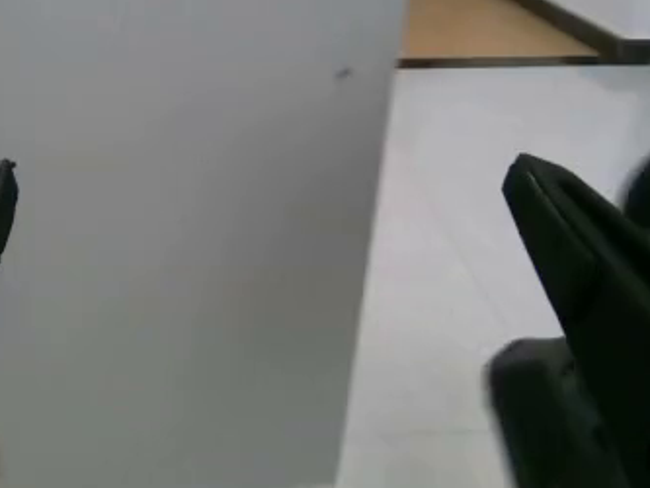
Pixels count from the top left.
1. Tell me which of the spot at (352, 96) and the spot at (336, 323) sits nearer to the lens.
the spot at (352, 96)
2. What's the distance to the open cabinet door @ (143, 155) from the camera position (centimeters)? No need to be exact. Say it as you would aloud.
forty-six centimetres
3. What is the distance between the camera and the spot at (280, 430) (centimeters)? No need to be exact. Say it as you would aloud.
sixty-eight centimetres
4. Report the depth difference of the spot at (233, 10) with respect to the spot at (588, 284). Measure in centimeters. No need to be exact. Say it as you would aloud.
thirty-three centimetres
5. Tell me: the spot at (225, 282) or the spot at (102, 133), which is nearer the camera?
the spot at (102, 133)
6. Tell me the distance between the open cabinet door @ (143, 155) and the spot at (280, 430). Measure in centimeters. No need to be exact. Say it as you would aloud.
thirty-five centimetres
